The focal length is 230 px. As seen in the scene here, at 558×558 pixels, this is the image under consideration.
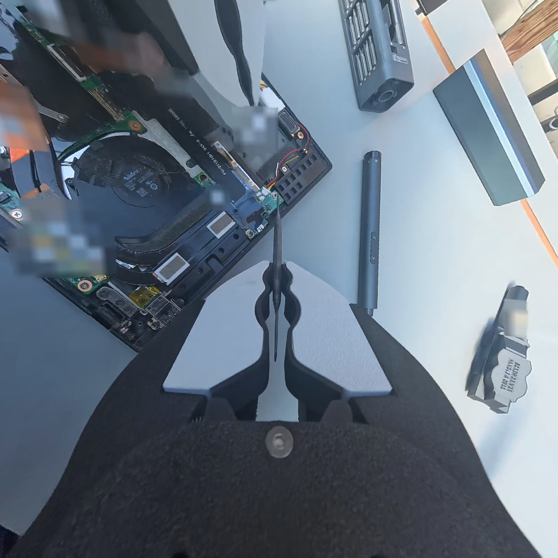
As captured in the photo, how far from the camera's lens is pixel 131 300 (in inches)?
5.62

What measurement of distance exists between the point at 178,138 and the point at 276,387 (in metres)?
0.195

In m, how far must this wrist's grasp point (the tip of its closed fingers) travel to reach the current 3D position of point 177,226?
0.072

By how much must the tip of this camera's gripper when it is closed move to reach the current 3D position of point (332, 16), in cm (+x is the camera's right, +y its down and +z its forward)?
(5.5, -26.0, 9.5)

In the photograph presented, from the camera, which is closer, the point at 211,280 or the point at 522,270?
the point at 211,280

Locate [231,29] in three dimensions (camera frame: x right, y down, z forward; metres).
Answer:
(-0.023, -0.123, 0.116)

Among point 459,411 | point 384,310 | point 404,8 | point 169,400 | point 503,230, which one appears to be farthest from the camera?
point 503,230

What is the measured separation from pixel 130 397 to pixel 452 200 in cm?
37.0

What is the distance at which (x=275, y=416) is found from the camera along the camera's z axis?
182 millimetres

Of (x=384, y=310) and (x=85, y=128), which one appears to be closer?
(x=85, y=128)

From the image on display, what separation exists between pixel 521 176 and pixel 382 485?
15.92 inches

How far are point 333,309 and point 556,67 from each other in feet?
14.052

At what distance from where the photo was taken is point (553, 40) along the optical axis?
8.098 ft

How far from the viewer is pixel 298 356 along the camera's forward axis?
7.3 centimetres

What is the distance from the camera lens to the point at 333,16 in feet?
0.785

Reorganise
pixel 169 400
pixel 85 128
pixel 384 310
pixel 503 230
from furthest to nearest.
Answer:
pixel 503 230, pixel 384 310, pixel 85 128, pixel 169 400

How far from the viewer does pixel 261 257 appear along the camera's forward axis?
7.45 inches

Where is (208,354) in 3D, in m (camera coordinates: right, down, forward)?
(-0.022, 0.023, 0.073)

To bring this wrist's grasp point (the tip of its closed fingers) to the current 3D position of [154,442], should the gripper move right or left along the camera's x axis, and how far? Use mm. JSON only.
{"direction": "left", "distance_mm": 26}

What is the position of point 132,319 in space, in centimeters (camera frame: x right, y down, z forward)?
(-8.9, 2.5, 14.2)

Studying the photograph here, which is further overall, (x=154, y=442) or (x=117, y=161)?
(x=117, y=161)

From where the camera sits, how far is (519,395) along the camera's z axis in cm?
23.2

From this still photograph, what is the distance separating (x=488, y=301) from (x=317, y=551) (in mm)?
379

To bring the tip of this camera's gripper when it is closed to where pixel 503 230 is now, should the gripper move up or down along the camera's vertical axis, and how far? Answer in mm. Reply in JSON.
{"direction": "up", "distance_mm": 62}

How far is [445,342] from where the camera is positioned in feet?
0.870

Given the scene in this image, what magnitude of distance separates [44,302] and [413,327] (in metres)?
0.301

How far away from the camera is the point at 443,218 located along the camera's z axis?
0.927ft
